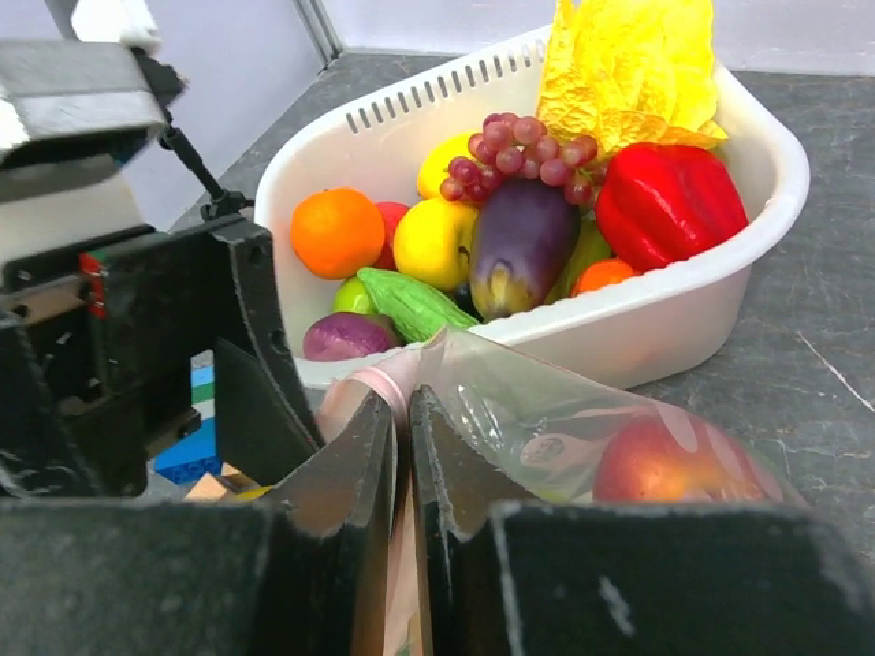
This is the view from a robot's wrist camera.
<question>If a person looks straight into the lens, is the eggplant on their left side relative to the red pepper at pixel (669, 204)?</question>
<answer>No</answer>
<question>After rotating the photo 90 degrees counterclockwise, is the red pepper at pixel (669, 204) lower or higher than the eggplant?</question>
<answer>Higher</answer>
